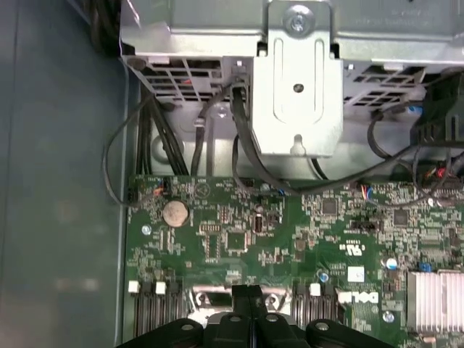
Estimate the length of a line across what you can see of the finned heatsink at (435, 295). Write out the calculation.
True size ≈ 4.6 cm
Opposite edges: (435, 272), (435, 331)
Size in the image = 331 - 272 = 59 px
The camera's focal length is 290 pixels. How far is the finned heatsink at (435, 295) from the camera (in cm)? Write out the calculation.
Distance from the camera = focal length * true size / size in the image = 290 * 4.6 / 59 = 22.6 cm
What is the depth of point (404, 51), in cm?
15.4
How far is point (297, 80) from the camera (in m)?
0.15
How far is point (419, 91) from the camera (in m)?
0.20
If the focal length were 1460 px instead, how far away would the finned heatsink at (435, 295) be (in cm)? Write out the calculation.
Distance from the camera = focal length * true size / size in the image = 1460 * 4.6 / 59 = 113.8 cm
